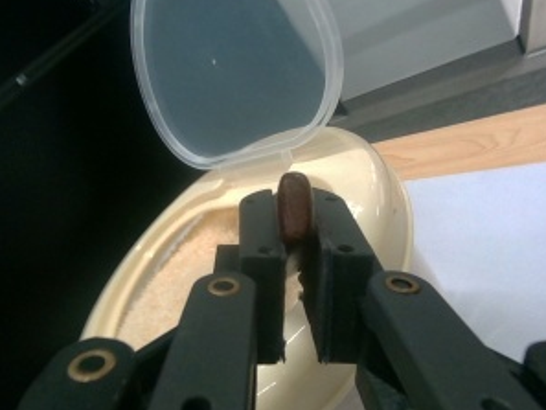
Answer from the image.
What is the direct line distance between the spoon handle near (296, 208) and the container near (379, 190) in m?
=> 0.085
Find the distance between the container near (379, 190) and the camera. Answer in m.
=> 0.168
Point (144, 135) — depth in m?
=> 1.354
quick check: point (193, 245) or the spoon handle near (296, 208) closer to cam?
=> spoon handle near (296, 208)
Give me the direct distance from point (304, 136) to point (432, 241). Answer in m.
=> 0.173
Measure point (39, 61) to point (144, 135), straight line. Answer in m.
=> 0.376
